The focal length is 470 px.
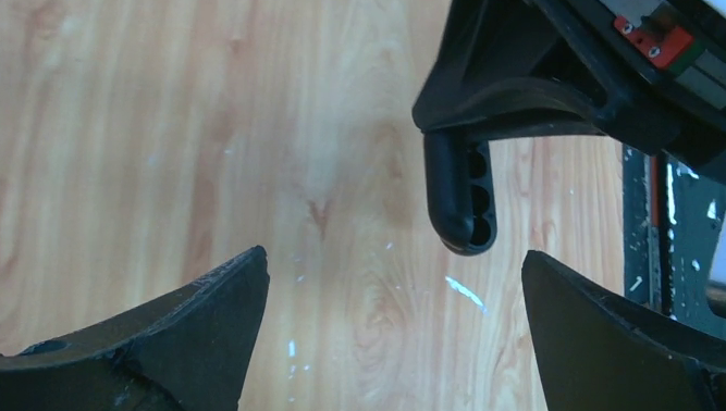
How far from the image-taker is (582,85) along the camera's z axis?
0.383 feet

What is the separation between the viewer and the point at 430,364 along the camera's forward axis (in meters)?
0.272

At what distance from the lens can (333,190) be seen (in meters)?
0.278

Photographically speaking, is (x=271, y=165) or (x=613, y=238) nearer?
(x=271, y=165)

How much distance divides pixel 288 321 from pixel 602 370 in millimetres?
197

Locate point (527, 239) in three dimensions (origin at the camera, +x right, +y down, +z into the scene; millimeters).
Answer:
(105, 22, 293)

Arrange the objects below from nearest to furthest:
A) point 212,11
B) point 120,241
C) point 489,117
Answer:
point 489,117, point 120,241, point 212,11

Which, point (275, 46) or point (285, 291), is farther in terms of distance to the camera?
point (275, 46)

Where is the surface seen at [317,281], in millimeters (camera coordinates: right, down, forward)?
(-25, 43, 269)

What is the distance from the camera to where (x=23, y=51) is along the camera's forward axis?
26.3 centimetres

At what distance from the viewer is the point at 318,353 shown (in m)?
0.263

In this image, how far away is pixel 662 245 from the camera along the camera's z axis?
0.313 metres

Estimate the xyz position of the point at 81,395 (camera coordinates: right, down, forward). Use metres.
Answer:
(-0.037, 0.025, 0.064)

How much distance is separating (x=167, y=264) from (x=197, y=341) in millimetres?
173

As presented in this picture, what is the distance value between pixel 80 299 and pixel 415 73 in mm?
226

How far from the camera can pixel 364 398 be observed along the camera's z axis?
0.263 meters

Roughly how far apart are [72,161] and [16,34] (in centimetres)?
7.6

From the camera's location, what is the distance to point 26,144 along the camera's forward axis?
0.257 m

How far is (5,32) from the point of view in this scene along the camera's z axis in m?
0.264

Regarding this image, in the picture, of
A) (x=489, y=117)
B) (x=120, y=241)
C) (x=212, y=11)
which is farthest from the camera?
(x=212, y=11)

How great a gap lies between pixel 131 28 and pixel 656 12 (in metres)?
0.271

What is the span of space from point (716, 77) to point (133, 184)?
0.260 meters

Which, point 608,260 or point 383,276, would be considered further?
point 608,260
